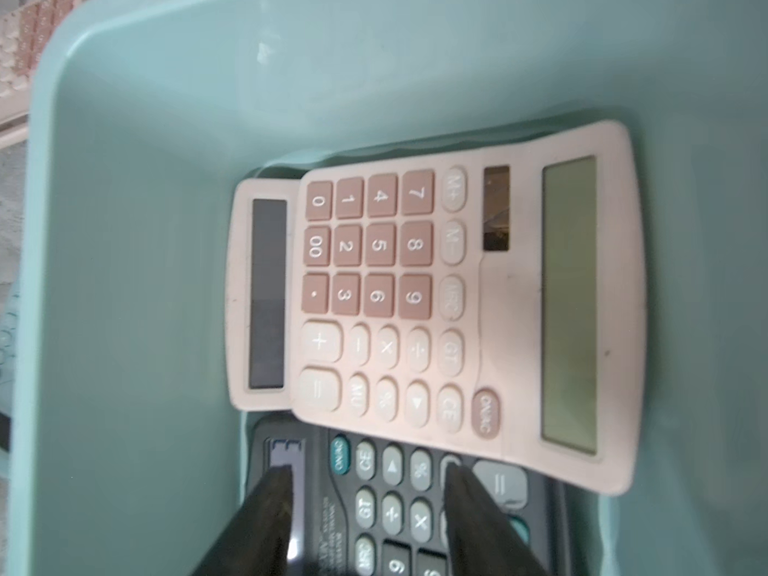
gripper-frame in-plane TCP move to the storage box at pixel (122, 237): left by 97 mm, up by 37 mm
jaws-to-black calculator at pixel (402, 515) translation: right by 14 mm, down by 87 mm, forward by 47 mm
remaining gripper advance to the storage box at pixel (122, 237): 69 mm
